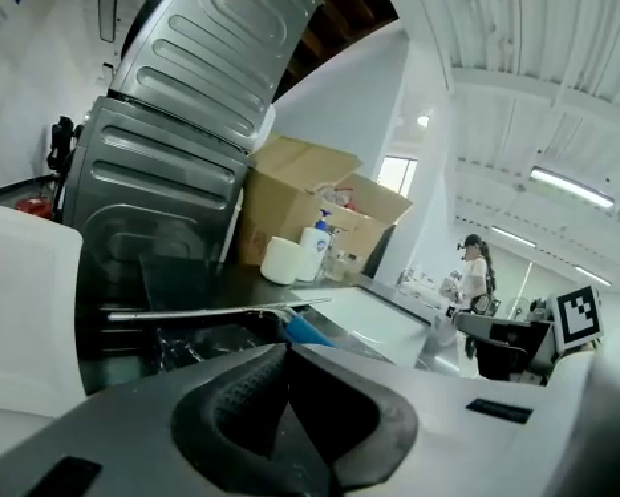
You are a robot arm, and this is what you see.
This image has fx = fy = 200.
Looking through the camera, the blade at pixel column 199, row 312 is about 21.5 centimeters away.
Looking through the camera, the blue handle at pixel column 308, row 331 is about 24.3 centimeters away.
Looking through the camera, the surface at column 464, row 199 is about 422.9 centimeters away.
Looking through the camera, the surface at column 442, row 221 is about 433.7 centimeters away.
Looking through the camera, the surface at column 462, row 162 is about 312.1 centimeters away.
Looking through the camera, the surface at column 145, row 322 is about 16.5 centimeters away.
